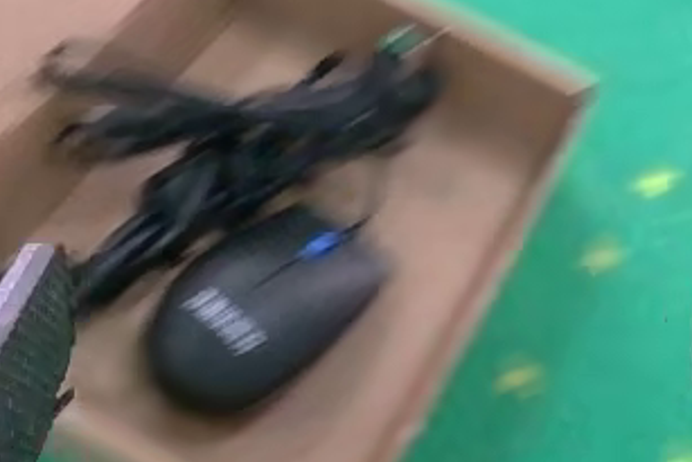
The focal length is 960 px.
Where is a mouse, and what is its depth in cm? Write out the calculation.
Pixel: (267, 298)
Edge pixels: (167, 397), (337, 226)
Span in the image = sqrt((337 - 167)**2 + (397 - 226)**2) = 241 px
True span ~ 8.9 cm
Distance from the camera = focal length * true span / span in the image = 960 * 8.9 / 241 = 35.5 cm
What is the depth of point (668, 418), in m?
0.362
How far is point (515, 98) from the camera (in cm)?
39.3
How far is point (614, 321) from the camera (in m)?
0.381
